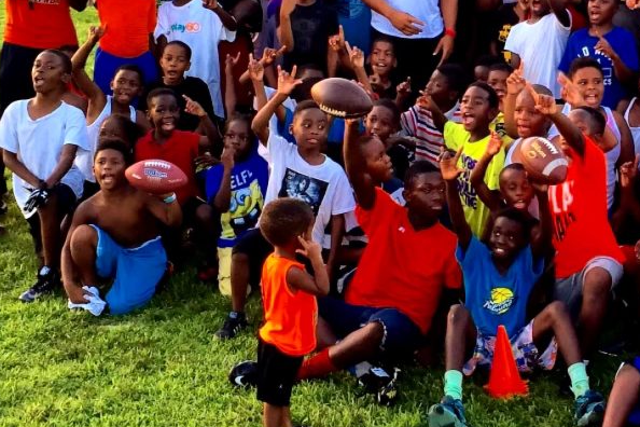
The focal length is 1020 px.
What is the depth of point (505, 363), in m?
4.863
